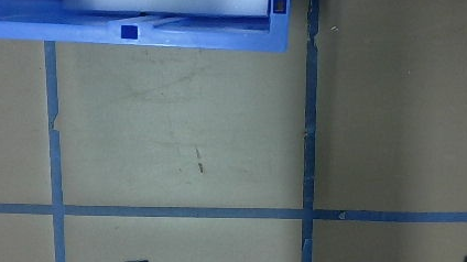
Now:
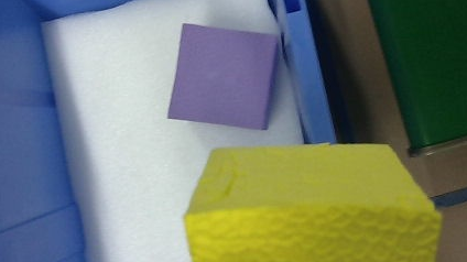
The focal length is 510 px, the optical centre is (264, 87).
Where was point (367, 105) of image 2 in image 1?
out of view
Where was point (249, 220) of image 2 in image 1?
out of view
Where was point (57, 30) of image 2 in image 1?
out of view
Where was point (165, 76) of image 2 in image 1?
out of view
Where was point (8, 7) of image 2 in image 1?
out of view
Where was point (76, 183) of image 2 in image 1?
out of view
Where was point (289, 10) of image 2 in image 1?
out of view
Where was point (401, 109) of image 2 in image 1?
out of view
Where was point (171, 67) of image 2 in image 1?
out of view
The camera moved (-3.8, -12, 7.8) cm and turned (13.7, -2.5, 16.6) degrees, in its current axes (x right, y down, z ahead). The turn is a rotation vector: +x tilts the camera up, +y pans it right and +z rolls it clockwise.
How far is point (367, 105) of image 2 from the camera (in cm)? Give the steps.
Same point in image 1: out of view, so can't triangulate
Depth by eye ≈ 39.9 cm
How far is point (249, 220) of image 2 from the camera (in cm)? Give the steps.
Same point in image 1: out of view, so can't triangulate
Depth by eye ≈ 11.9 cm
